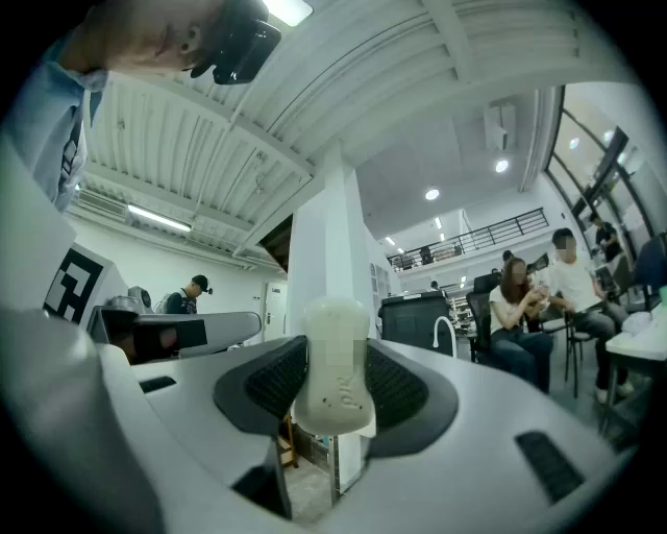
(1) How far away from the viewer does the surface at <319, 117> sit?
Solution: Approximately 1.143 m
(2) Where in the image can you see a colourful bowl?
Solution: I don't see any colourful bowl in this image.
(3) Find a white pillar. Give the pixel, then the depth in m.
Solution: <330, 250>, 1.058 m
